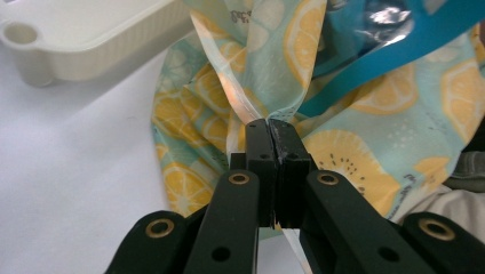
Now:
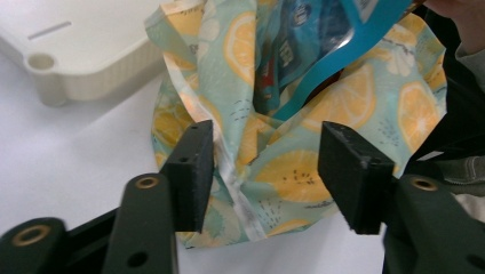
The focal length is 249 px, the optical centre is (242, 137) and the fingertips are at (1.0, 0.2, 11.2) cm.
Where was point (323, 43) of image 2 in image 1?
[368, 35]
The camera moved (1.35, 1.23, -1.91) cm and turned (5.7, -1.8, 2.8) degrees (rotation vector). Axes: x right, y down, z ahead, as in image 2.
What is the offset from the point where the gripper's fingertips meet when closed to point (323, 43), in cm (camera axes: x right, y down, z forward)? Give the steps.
Match in image 1: (368, 35)
Lens distortion: small
With the camera's turn undone = (368, 35) rotated by (-5.7, 1.8, -2.8) degrees = (369, 56)
Shift in x = 369 - 323 = 46 px
Pixels from centre = 369 - 242 = 127 px
Depth = (focal length × move right - pixels from centre × move ahead) / shift = (249 × 1.35 - 127 × (-1.91)) / 46 = (336.15 - (-242.57)) / 46 = 578.72 / 46 = 12.6 cm
Right of the camera = (x - centre x) × depth / focal length = (323 - 242) × 12.6 / 249 = 4.1 cm
Down from the camera = (y - centre y) × depth / focal length = (43 - 137) × 12.6 / 249 = -4.8 cm
Offset = (right, down, depth) - fingertips = (4.1, -4.8, 12.6) - (1.0, 0.2, 11.2) = (3.1, -5.0, 1.4) cm
Between the fingers? no
